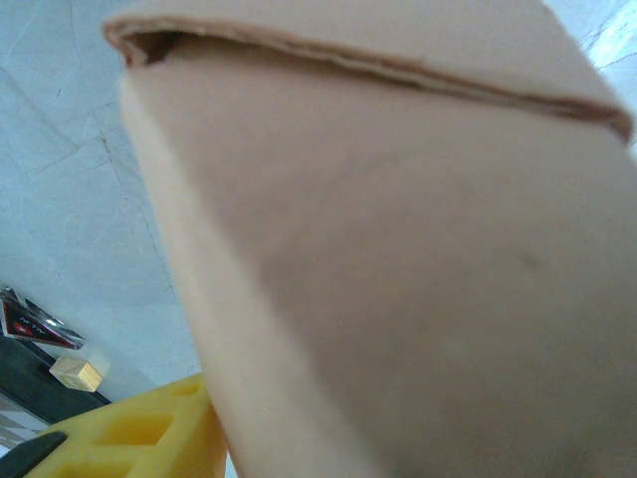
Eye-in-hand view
### Which lies at the greater depth: the small wooden cube at <78, 373> or the surface at <37, 177>? Tell me briefly.
The small wooden cube at <78, 373> is deeper.

### What's the camera depth reading for the surface at <123, 307>? Tell me briefly.
Around 0.261 m.

### Figure out whether the surface at <99, 362> or the surface at <107, 415> is nearer the camera. Tell me briefly.
The surface at <107, 415> is closer.

### Can you tell how far the surface at <160, 336> is from the camera? Tell me briefly.
About 0.278 m.

